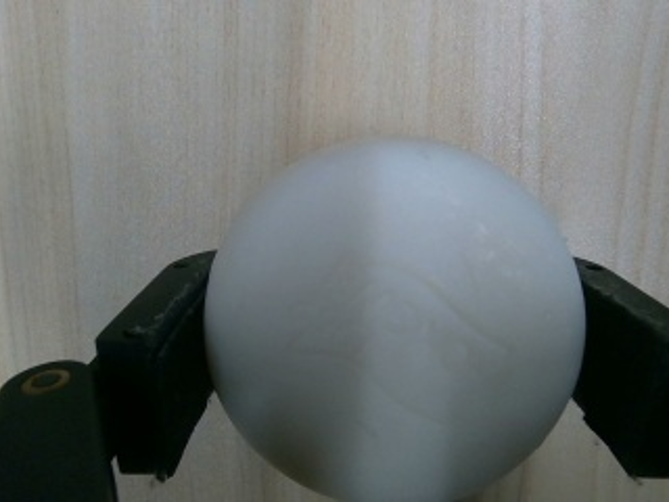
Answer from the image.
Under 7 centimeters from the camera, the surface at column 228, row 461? No
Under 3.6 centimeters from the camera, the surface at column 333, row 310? No
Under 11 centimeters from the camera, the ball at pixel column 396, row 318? Yes
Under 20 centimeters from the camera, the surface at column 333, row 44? Yes
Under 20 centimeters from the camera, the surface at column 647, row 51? Yes
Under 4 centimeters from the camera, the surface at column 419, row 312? No
